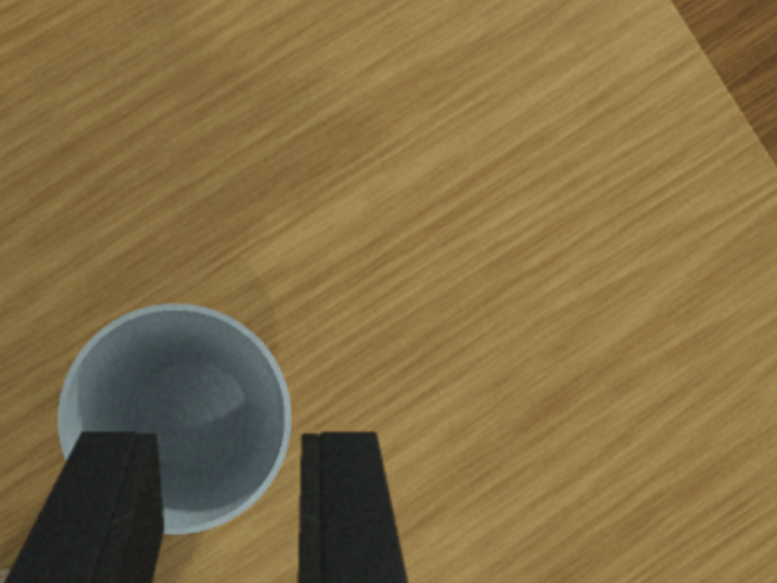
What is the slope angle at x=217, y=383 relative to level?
about 1°
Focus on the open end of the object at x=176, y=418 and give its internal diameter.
about 7.7 centimetres
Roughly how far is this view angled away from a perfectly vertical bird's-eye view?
about 11°
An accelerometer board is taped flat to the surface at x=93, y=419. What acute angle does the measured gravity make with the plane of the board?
about 7°
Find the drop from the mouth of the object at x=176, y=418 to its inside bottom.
about 9.9 centimetres
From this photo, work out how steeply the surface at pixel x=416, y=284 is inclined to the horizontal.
about 0°
